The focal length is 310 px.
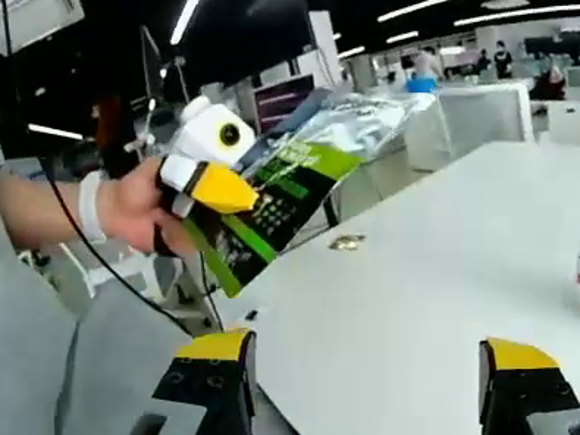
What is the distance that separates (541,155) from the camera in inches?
29.04

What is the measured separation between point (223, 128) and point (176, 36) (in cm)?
411.3

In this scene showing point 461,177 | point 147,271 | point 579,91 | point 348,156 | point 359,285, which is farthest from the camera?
point 579,91

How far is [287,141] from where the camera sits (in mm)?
197

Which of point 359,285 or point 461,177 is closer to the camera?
point 359,285

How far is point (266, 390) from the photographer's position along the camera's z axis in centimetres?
34.7

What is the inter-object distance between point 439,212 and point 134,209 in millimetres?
598

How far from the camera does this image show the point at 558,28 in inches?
112.91

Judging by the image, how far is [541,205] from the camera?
0.500 metres

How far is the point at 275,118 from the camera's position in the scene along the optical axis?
38.09 inches

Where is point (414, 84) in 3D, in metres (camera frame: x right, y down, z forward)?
(1.225, -1.364, 2.771)

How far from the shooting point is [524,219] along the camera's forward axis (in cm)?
48.0

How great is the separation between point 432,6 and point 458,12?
515mm

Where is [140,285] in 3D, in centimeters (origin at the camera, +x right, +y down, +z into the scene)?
(-77.1, 34.3, 141.9)

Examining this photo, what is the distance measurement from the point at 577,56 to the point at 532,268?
5.127m

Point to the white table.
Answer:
(433, 313)

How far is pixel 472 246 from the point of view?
0.473m

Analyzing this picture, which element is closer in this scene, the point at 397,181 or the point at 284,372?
the point at 284,372
